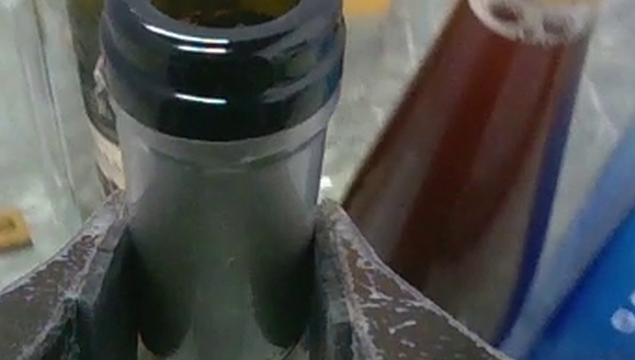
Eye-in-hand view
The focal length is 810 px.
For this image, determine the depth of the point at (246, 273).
Approx. 0.104 metres

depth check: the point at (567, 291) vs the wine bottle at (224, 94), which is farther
The point at (567, 291)

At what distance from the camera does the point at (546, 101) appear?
Approx. 0.203 metres

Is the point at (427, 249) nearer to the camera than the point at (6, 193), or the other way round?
The point at (427, 249)

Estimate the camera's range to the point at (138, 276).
Approx. 0.119 metres

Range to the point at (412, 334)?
Approx. 0.085 metres

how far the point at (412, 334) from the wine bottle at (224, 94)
Approx. 0.033 metres

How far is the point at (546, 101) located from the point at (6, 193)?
Approx. 0.237 metres

